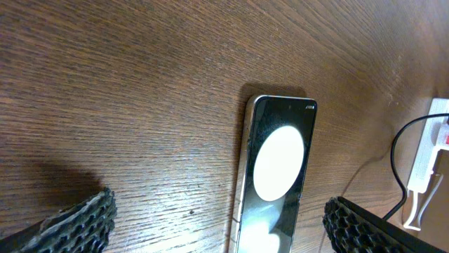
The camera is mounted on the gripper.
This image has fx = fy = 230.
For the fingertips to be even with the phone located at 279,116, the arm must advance 0.07 m.
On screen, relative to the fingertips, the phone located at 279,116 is higher.
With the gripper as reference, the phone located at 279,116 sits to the right.
